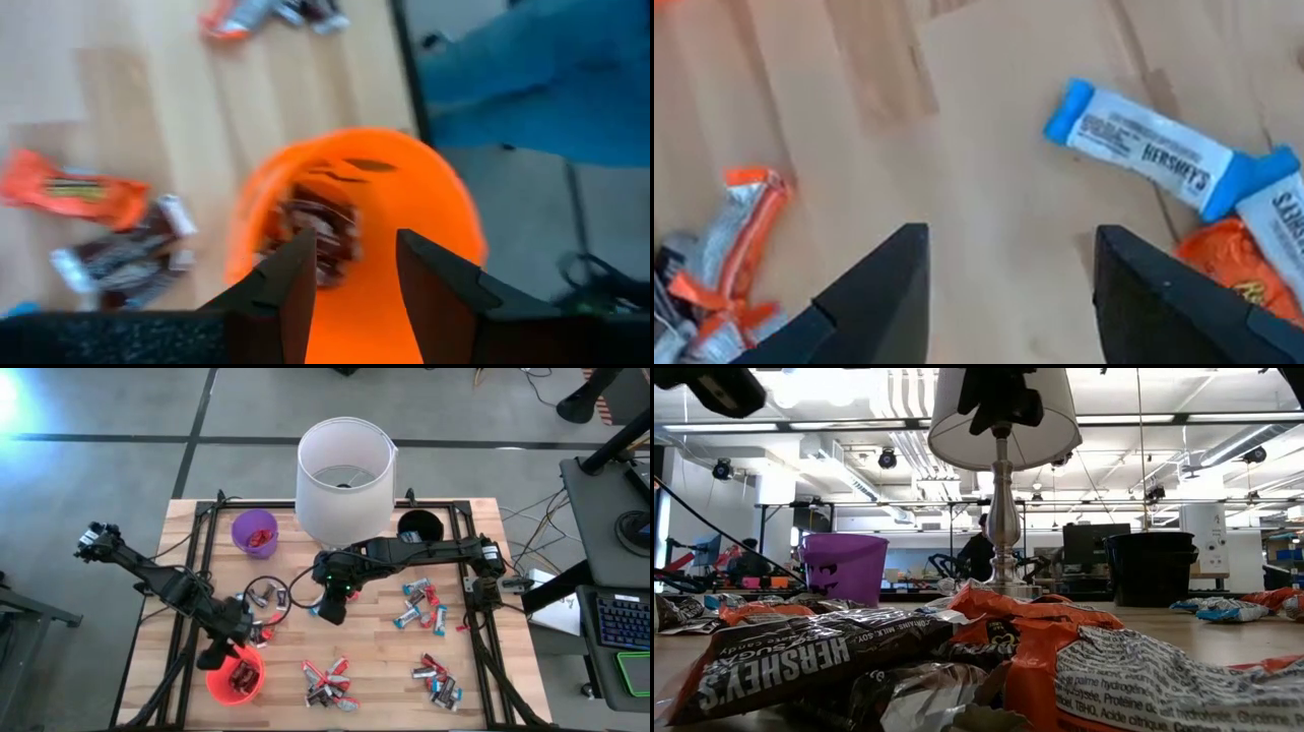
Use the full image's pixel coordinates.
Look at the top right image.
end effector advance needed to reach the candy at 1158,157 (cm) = 16
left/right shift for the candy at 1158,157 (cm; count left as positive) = -7
